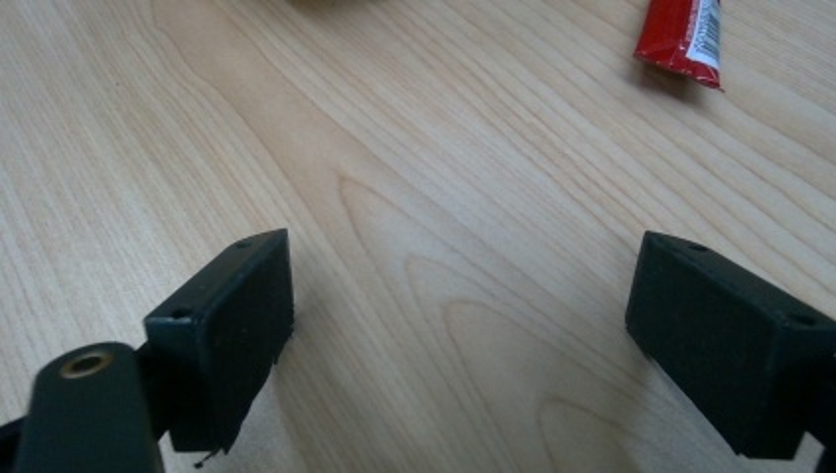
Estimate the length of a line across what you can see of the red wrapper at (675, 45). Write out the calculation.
Physical span ≈ 2.4 cm
Edges: (637, 45), (718, 45)
Span in the image = 718 − 637 = 81 px
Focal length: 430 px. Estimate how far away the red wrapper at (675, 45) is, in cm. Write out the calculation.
Depth = focal length × physical span ÷ span in the image = 430 × 2.4 ÷ 81 = 12.7 cm
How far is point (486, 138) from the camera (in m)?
0.126
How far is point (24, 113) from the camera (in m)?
0.132
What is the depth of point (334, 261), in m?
0.109
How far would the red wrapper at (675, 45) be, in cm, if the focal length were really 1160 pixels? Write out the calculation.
Depth = focal length × physical span ÷ span in the image = 1160 × 2.4 ÷ 81 = 34.4 cm
